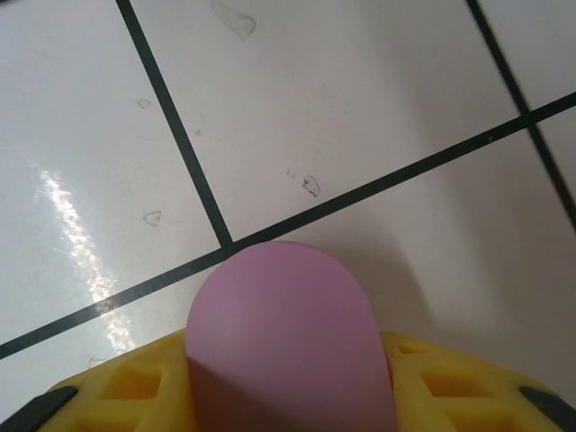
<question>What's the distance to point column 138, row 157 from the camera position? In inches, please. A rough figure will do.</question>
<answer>about 4 inches</answer>
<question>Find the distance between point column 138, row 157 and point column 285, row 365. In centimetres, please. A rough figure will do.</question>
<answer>about 8 centimetres</answer>
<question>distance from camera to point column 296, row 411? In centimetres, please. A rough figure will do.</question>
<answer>about 7 centimetres</answer>
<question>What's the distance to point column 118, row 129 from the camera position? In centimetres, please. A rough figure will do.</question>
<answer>about 11 centimetres</answer>
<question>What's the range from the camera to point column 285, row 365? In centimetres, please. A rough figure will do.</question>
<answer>about 7 centimetres</answer>
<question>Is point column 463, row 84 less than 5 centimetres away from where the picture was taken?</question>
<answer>no</answer>
